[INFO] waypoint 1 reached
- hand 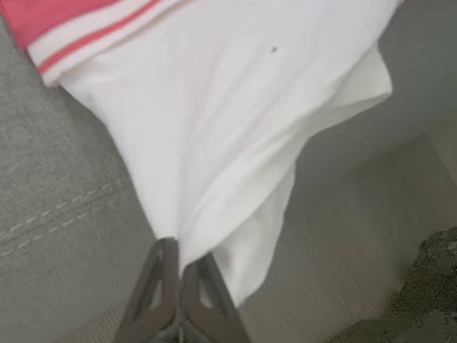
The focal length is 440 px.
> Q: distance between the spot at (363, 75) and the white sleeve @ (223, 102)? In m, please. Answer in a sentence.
The vector from the spot at (363, 75) to the white sleeve @ (223, 102) has a length of 0.053 meters.
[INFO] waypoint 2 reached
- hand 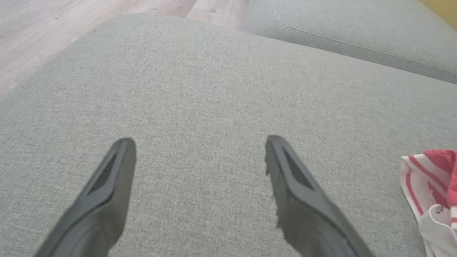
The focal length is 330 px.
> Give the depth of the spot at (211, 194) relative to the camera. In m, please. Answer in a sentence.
The spot at (211, 194) sits 0.240 meters from the camera.
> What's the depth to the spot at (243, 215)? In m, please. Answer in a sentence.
The distance between the camera and the spot at (243, 215) comes out to 0.234 meters.
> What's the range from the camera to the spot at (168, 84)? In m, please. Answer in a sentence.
The range from the camera to the spot at (168, 84) is 0.332 meters.
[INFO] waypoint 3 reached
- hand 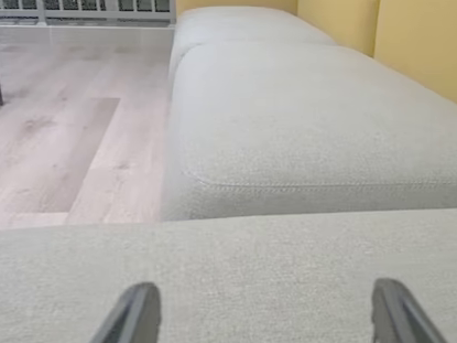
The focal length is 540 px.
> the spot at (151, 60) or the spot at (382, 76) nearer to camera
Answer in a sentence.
Of the spot at (151, 60) and the spot at (382, 76), the lower depth value goes to the spot at (382, 76).
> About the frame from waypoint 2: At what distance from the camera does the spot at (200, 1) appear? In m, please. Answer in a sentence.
The distance between the lens and the spot at (200, 1) is 1.593 meters.
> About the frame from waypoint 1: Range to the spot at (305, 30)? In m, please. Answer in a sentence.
From the look of it, the spot at (305, 30) is 0.147 meters from the camera.
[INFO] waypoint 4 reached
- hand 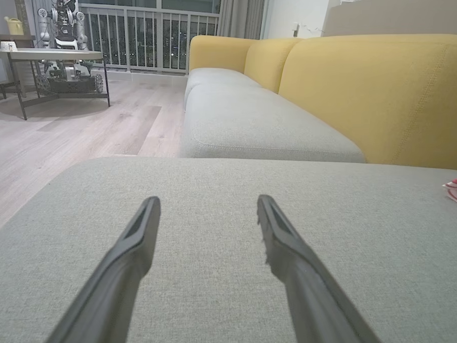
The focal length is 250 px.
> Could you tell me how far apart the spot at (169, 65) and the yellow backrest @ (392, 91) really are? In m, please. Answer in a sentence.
The distance from the spot at (169, 65) to the yellow backrest @ (392, 91) is 3.250 meters.
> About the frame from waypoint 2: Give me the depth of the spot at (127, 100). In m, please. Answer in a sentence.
The camera sees the spot at (127, 100) at a depth of 0.300 meters.
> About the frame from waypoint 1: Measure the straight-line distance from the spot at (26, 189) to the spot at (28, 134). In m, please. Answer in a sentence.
distance from the spot at (26, 189) to the spot at (28, 134) is roughly 0.021 meters
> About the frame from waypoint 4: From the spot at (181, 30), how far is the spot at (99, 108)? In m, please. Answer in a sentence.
Going straight from the spot at (181, 30) to the spot at (99, 108) covers 1.943 meters.
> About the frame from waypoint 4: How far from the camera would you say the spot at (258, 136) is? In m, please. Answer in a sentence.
The distance between the lens and the spot at (258, 136) is 0.738 meters.
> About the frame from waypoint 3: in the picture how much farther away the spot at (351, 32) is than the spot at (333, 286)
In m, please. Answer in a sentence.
The spot at (351, 32) is more remote from the camera than the spot at (333, 286) by 1.344 meters.
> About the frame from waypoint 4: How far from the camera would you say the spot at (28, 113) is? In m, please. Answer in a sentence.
The spot at (28, 113) has a depth from the camera of 1.720 meters.
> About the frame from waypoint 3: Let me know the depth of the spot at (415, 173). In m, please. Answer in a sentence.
The z-distance from the camera to the spot at (415, 173) is 0.696 meters.
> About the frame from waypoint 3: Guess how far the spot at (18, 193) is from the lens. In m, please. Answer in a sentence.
The camera sees the spot at (18, 193) at a depth of 1.435 meters.
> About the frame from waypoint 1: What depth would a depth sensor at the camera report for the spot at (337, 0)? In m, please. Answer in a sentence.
The spot at (337, 0) appears at a camera distance of 0.154 meters.
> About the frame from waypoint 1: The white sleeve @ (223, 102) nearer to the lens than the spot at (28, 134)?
yes
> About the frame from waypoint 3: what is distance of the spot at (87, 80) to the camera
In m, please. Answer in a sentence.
Seen from the camera, the spot at (87, 80) lies at a depth of 2.570 meters.
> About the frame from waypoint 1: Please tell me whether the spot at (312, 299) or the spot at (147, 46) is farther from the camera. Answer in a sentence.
Of the spot at (312, 299) and the spot at (147, 46), the more remote from the camera is the spot at (312, 299).
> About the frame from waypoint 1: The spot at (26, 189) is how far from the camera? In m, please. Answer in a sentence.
The range from the camera to the spot at (26, 189) is 0.162 meters.
